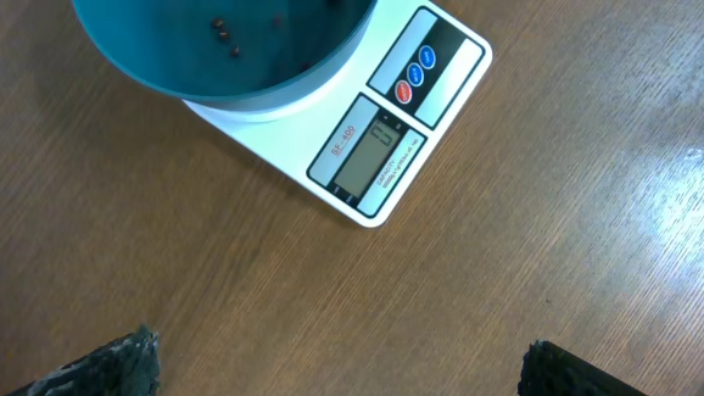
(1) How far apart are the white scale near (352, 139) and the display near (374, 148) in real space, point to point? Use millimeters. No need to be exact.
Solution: ~16 mm.
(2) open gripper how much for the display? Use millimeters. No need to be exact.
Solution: ~20 mm.
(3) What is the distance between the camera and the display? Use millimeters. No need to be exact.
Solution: ~269 mm.
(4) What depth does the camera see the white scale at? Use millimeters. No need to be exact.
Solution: ~268 mm.
